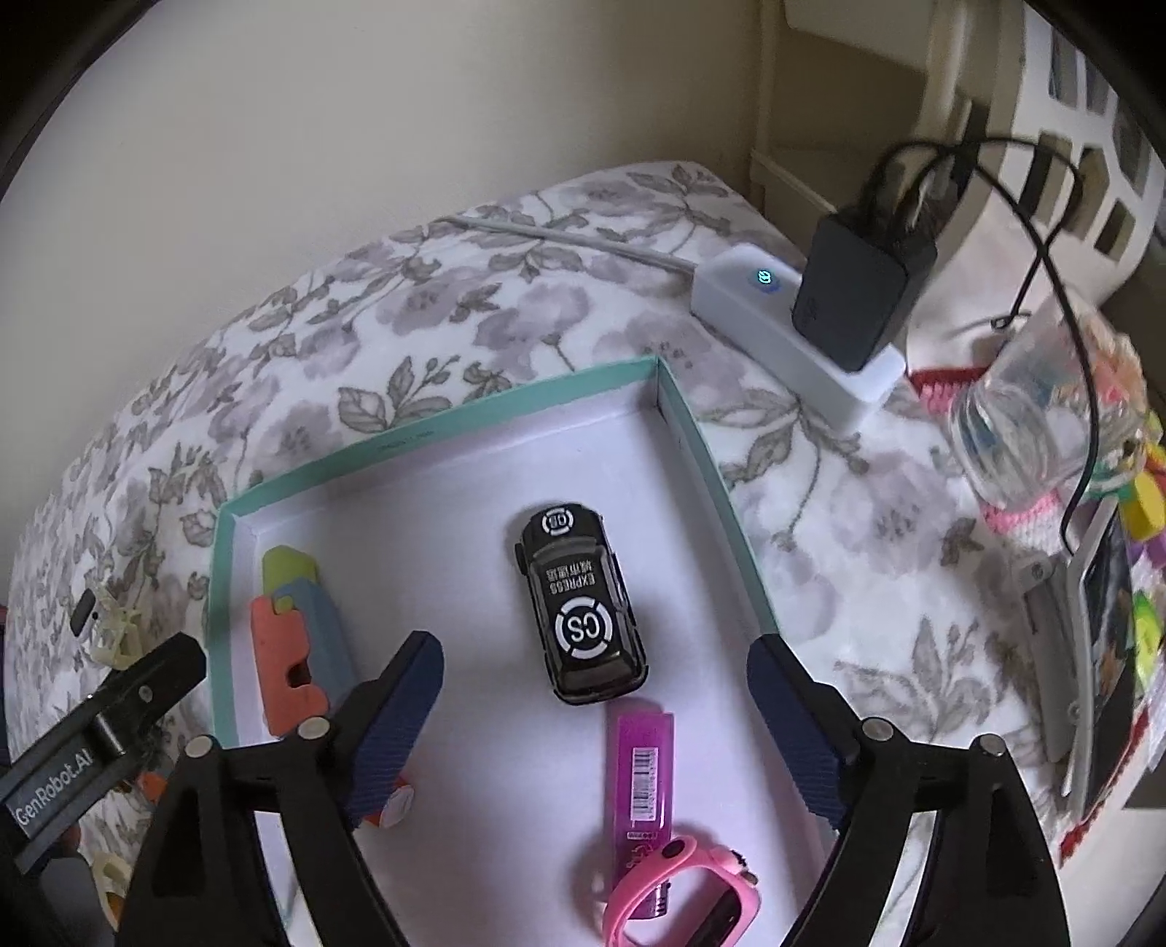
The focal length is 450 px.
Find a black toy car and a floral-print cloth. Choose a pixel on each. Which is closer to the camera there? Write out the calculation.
Black toy car: at (592, 649), depth ≈ 13.2 cm
Floral-print cloth: at (884, 573), depth ≈ 16.0 cm
Depths: 13.2 < 16.0
Closer to the camera: black toy car
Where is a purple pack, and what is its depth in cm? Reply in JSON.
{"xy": [641, 774], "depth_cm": 12.9}
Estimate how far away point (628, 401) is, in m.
0.20
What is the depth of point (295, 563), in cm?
17.6
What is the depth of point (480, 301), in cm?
24.7
